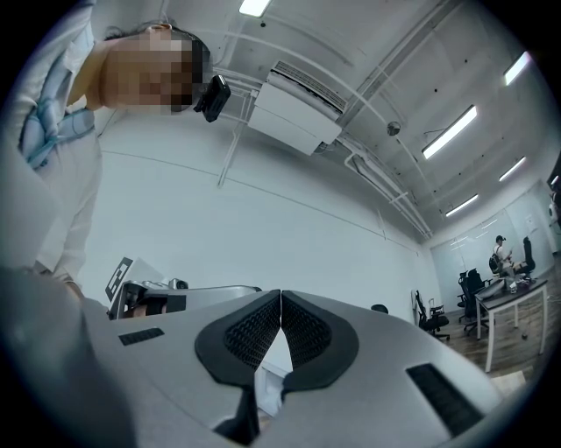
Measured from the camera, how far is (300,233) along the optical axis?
119.2cm

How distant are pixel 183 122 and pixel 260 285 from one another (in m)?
1.978

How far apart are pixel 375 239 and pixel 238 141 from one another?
2370 mm

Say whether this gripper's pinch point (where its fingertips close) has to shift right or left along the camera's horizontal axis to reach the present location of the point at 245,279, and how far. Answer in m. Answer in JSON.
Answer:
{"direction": "left", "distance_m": 0.224}

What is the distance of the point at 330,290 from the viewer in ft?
3.489

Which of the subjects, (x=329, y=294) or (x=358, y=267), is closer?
(x=329, y=294)

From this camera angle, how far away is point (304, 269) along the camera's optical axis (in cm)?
104.3

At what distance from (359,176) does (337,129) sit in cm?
143.5

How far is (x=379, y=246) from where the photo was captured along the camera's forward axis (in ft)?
5.890

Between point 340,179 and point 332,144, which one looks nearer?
point 332,144

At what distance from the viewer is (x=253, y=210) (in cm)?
107.6

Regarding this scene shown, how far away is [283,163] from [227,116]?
0.966 m

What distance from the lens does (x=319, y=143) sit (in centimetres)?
143.8

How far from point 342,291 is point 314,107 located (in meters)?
1.920

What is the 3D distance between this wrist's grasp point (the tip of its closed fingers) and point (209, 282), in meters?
0.783

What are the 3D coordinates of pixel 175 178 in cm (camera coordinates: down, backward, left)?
(-38.5, -86.8, 85.2)

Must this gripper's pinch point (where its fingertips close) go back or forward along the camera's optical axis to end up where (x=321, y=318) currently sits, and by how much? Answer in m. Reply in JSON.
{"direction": "back", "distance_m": 0.041}

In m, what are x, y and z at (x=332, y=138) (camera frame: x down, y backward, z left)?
(-1.057, -1.363, -0.610)

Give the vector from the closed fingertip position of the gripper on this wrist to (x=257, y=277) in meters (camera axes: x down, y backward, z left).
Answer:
(0.289, -0.740, 0.156)

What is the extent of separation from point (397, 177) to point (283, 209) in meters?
3.227

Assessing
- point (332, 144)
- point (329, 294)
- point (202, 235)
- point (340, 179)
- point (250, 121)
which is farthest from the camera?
point (340, 179)

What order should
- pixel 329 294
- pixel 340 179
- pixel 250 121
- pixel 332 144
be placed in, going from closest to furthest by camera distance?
1. pixel 329 294
2. pixel 250 121
3. pixel 332 144
4. pixel 340 179

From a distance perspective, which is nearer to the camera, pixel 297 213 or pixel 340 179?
pixel 297 213

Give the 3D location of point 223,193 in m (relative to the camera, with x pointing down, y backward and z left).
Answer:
(-0.268, -1.013, 0.477)

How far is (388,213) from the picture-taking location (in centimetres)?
260.7

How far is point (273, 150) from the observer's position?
1621 mm

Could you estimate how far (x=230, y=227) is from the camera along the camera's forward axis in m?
0.917
